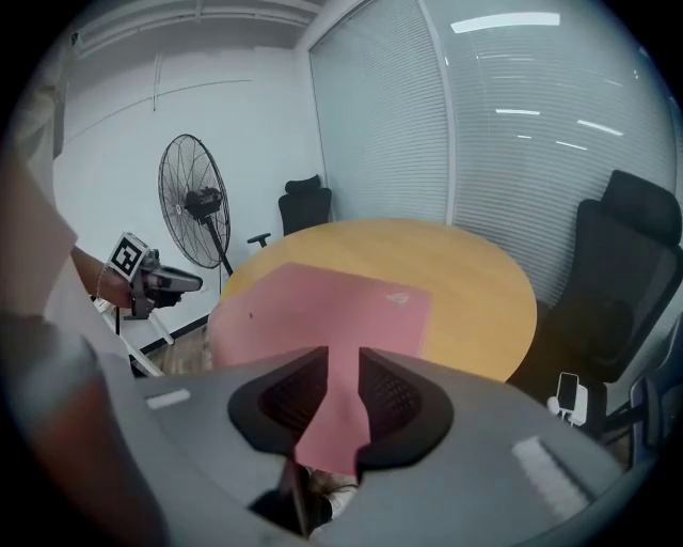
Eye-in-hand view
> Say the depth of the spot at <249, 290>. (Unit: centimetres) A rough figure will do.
It's about 40 centimetres away.
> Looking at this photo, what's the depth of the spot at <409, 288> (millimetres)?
338 millimetres, roughly.
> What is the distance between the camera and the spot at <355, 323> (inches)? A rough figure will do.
11 inches or so.
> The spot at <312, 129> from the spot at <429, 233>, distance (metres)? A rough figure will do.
Best guess: 1.46 metres.
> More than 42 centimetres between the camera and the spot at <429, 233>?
yes
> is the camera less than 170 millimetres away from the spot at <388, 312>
no
